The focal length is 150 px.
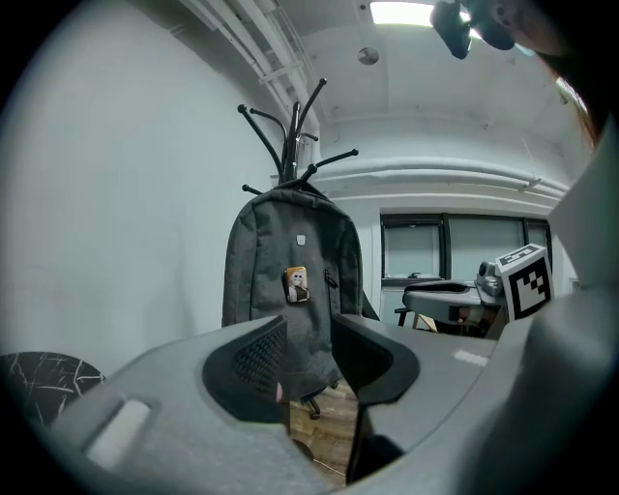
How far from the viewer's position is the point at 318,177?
55.37 inches

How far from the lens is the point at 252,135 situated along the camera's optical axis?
3.845 feet

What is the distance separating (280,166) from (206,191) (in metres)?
0.782

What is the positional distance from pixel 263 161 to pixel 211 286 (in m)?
1.276

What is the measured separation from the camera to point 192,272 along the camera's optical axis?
756mm

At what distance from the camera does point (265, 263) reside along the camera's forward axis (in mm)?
257

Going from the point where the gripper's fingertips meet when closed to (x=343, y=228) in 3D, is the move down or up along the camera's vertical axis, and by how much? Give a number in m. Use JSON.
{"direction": "up", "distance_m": 0.093}

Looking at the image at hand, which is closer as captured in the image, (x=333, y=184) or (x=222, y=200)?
(x=222, y=200)

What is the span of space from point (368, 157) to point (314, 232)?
170.2 centimetres

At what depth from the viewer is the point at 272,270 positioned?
267 millimetres

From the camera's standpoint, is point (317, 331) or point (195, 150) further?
point (195, 150)

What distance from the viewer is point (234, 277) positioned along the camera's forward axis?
8.07 inches

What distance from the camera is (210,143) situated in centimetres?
79.0

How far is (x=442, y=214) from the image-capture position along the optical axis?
1537 mm

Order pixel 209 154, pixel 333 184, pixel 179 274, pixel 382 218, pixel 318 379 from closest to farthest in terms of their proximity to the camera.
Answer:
pixel 318 379 < pixel 179 274 < pixel 209 154 < pixel 333 184 < pixel 382 218

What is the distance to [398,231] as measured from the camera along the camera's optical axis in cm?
179.7

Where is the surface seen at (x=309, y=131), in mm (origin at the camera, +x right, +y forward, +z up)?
(4, 1518, 1411)

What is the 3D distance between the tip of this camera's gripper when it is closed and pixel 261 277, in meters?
0.170

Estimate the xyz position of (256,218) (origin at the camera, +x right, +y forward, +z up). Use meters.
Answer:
(-0.093, 0.247, 0.049)

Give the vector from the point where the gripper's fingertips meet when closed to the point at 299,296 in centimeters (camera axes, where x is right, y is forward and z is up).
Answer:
(-2.9, 17.1, -4.8)

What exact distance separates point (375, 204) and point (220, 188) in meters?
1.620

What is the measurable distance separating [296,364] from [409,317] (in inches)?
72.96

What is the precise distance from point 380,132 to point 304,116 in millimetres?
1809

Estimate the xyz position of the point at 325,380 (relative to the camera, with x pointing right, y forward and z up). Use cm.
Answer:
(3.4, 25.1, -29.5)

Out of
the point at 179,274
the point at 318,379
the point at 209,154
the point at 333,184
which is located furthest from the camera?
the point at 333,184

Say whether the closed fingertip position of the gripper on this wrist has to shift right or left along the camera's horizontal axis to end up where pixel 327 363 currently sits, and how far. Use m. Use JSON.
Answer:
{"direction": "right", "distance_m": 0.032}

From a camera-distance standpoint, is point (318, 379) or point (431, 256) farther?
point (431, 256)
